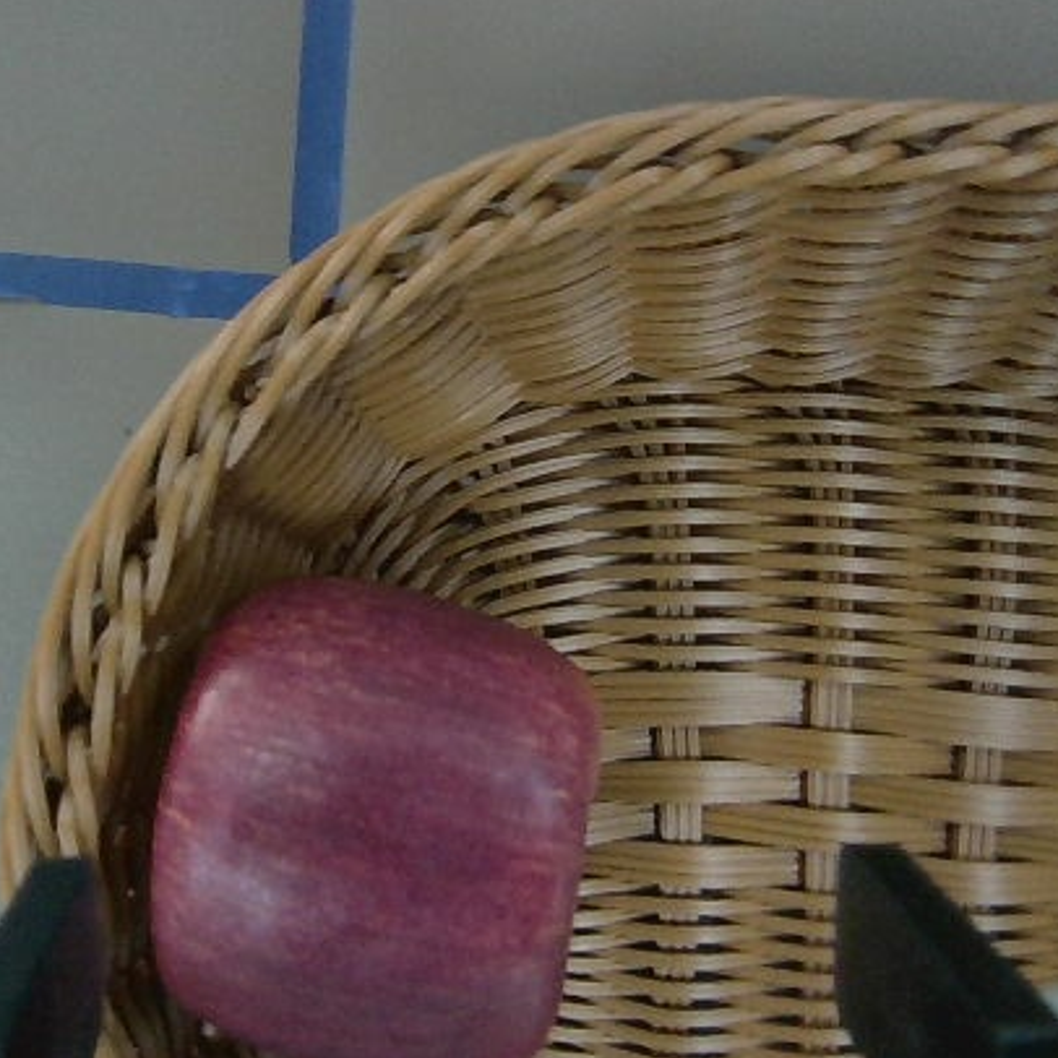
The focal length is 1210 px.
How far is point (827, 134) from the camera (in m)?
0.19
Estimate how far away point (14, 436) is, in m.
0.27
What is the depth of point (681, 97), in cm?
26.6
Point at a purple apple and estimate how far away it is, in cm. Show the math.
Location: (379, 780)
Opposite edges: (159, 794), (579, 863)
Size in the image = √((579 − 159)² + (863 − 794)²) = 426 px
Actual size ≈ 6.4 cm
Distance from the camera = focal length × actual size / size in the image = 1210 × 6.4 / 426 = 18.2 cm
